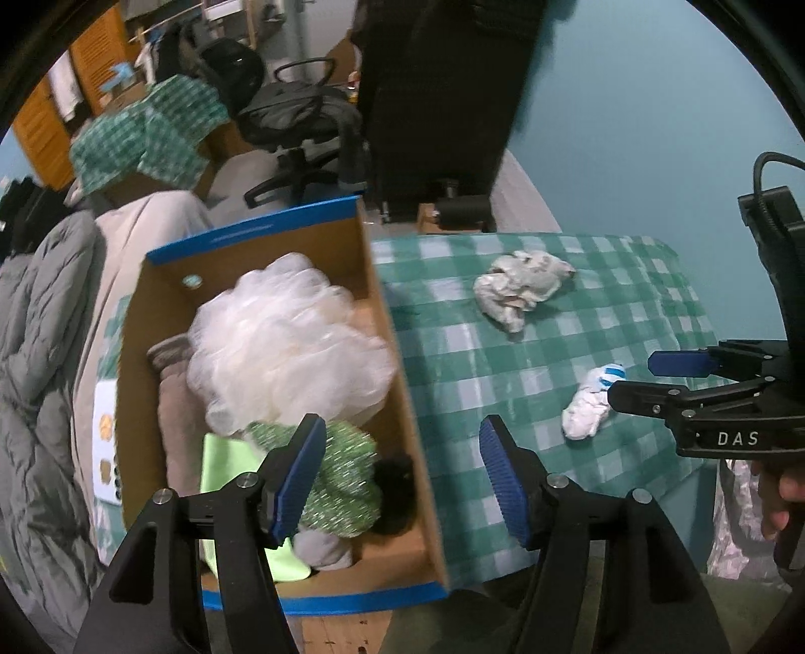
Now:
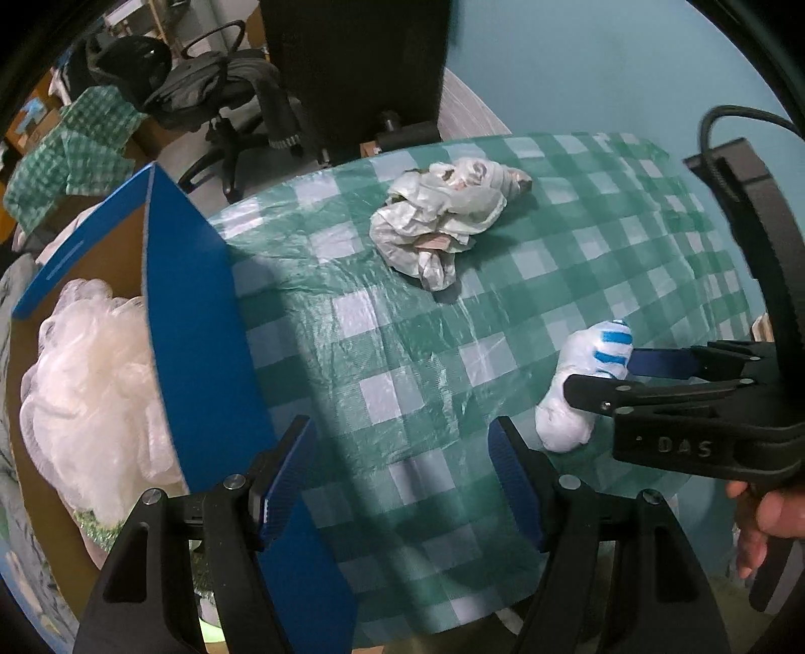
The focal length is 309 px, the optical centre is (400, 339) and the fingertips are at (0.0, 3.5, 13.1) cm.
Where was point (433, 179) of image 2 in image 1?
[520, 262]
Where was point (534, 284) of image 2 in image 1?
[568, 339]
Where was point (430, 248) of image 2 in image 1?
[513, 305]
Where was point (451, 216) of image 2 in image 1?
[527, 288]
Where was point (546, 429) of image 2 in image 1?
[570, 424]
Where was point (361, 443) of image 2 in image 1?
[453, 421]
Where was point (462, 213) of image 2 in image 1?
[534, 287]
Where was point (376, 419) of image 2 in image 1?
[465, 406]
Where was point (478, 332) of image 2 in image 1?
[532, 363]
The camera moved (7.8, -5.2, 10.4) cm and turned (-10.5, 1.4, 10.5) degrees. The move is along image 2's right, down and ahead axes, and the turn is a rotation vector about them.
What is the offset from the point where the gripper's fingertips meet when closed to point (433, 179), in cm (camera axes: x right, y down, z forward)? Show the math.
Match in image 1: (520, 262)
Lens distortion: too large to triangulate
Depth ≈ 18.7 cm
Right of the camera ≈ 2.2 cm
Down from the camera ≈ -10.7 cm
Offset = (right, down, depth) − fingertips = (2.2, -10.7, 18.7) − (0.0, 3.5, 13.1) = (2.2, -14.2, 5.6) cm
Would the fingertips close on that exact spot? no
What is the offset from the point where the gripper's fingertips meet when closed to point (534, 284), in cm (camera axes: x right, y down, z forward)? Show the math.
Match in image 1: (568, 339)
Lens distortion: significant, but it mostly cancels in the depth
With the camera's turn undone = (568, 339) rotated by (10.5, -1.4, -10.5) degrees = (555, 252)
Parallax in y = 252 − 284 = -32 px
Pixels from centre = 252 − 339 = -87 px
Depth = (focal length × move down − pixels from centre × move ahead) / parallax = (309 × (-5.2) − (-87) × 10.4) / (-32) = (-1606.8 − (-904.8)) / (-32) = -702 / (-32) = 21.9 cm
Right of the camera ≈ 10.3 cm
Down from the camera ≈ -4.2 cm
Offset = (right, down, depth) − fingertips = (10.3, -4.2, 21.9) − (0.0, 3.5, 13.1) = (10.3, -7.7, 8.8) cm
Would the fingertips close on that exact spot? no
